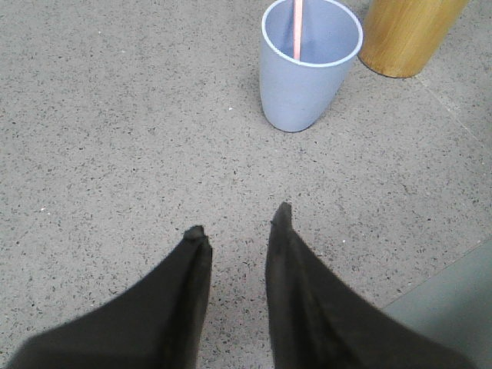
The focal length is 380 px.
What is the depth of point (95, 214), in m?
0.32
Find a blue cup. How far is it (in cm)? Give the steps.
Location: (297, 88)
Opposite edges: (260, 66), (350, 66)
Span in the image = 350 - 260 = 90 px
Real span ~ 7.2 cm
Depth = focal length * real span / span in the image = 380 * 7.2 / 90 = 30.4 cm
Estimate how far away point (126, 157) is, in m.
0.35
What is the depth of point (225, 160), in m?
0.35
